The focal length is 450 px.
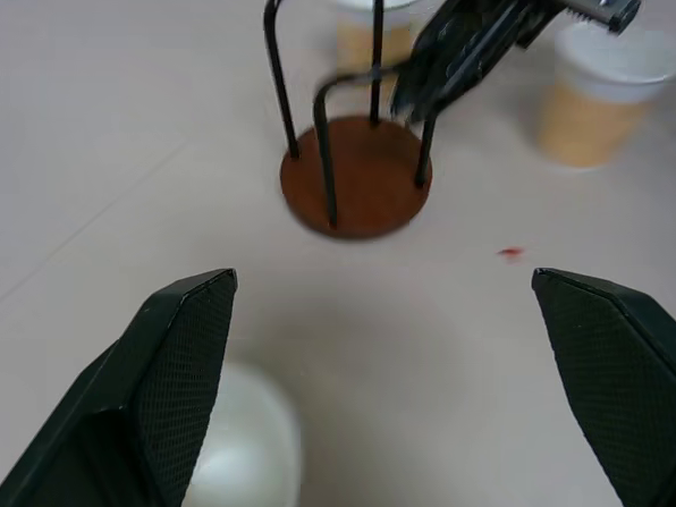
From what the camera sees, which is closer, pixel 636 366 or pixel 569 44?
pixel 636 366

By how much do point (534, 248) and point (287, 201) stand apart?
165 millimetres

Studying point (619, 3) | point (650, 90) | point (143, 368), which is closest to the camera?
point (143, 368)

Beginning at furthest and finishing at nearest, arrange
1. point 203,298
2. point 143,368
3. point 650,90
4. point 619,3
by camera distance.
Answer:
point 650,90
point 619,3
point 203,298
point 143,368

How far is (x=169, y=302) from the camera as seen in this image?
7.6 centimetres

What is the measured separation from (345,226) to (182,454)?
0.23 meters

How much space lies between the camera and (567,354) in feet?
0.29

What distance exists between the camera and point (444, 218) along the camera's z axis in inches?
11.90

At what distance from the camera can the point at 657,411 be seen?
6.4 centimetres

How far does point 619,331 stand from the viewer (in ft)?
0.24

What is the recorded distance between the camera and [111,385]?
0.06 m

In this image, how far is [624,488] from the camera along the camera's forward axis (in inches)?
2.79

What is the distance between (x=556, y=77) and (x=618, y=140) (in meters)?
0.06

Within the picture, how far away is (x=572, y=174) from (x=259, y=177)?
23.0 centimetres

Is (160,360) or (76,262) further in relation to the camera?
(76,262)

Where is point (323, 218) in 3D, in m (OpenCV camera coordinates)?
(-0.009, -0.023, 0.298)

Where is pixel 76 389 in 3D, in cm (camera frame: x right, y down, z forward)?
(-3.6, 1.9, 6.1)

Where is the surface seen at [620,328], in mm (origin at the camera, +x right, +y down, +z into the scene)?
(46, 12, 72)

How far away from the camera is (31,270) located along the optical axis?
11.71 inches

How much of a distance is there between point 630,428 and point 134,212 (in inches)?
12.72

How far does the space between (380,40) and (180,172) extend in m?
0.18

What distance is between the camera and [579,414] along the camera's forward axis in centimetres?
8.5

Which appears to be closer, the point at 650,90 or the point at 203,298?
the point at 203,298
